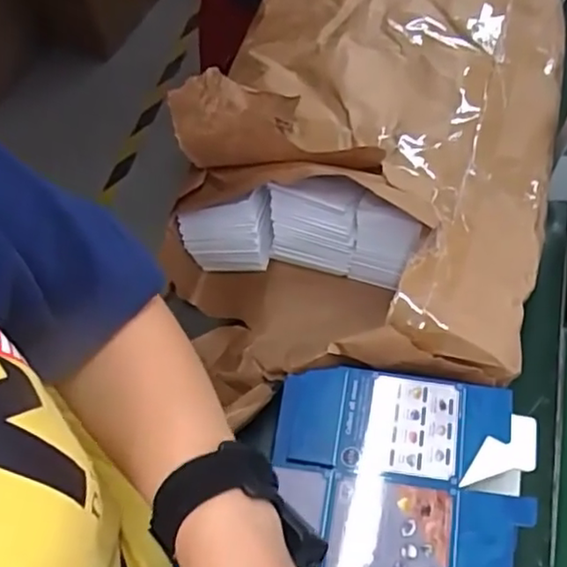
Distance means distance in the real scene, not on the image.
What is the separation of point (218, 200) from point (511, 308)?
266mm

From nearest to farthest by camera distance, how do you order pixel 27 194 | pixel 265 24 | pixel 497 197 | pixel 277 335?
pixel 27 194
pixel 497 197
pixel 277 335
pixel 265 24

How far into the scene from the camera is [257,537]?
0.869 feet

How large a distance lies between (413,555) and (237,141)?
0.36 m

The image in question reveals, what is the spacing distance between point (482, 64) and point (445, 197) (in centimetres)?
16.8

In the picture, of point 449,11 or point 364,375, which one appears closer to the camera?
point 364,375

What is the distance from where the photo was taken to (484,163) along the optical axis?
569mm

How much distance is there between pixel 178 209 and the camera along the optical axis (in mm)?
590

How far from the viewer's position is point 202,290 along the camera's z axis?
26.50 inches

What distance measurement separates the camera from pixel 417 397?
0.47 metres

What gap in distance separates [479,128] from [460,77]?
0.195ft

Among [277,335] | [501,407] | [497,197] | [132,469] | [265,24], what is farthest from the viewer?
[265,24]

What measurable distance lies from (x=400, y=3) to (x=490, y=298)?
0.33m

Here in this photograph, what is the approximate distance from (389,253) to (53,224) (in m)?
0.34

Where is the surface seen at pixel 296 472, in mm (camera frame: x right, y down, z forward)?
(11, 138, 454)

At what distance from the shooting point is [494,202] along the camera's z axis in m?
0.55

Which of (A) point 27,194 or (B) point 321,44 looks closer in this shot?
(A) point 27,194

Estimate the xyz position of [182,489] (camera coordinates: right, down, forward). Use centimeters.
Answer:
(-4.4, 9.4, 28.8)

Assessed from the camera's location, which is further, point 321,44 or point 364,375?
point 321,44

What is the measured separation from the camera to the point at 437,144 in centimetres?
57.7

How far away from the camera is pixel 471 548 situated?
41.6 cm

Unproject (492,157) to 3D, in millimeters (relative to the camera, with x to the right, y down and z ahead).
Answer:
(196, -117, 572)

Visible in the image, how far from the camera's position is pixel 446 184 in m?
0.55
